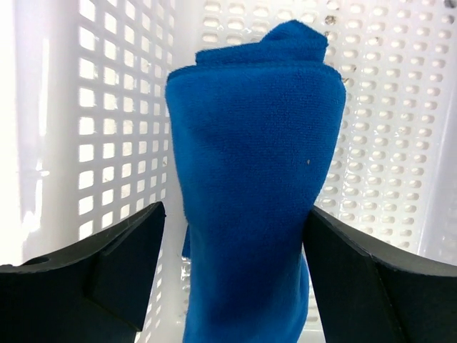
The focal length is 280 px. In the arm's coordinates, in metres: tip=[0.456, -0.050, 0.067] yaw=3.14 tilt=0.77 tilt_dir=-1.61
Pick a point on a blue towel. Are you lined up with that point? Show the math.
Blue towel: at (255, 111)
Going straight down, the gripper lands at: (231, 209)
Gap right in the image ≈ 0.009 m
Gap up in the image ≈ 0.047 m
Image right, in the arm's axes = (cos(yaw), sin(yaw)) = (cos(3.14), sin(3.14)) = (-1.000, 0.002)
Image up, in the arm's axes = (-sin(yaw), cos(yaw)) = (-0.002, -1.000)
Move = gap right × image right + gap up × image up = 0.009 × (-1.000, 0.002) + 0.047 × (-0.002, -1.000) = (-0.009, -0.047) m
New position = tip + move = (0.456, -0.050) + (-0.009, -0.047) = (0.447, -0.097) m
Length of the move = √((-0.009)² + (-0.047)²) = 0.048 m
Lined up (within 0.02 m)? 0.048 ≥ 0.02, so no
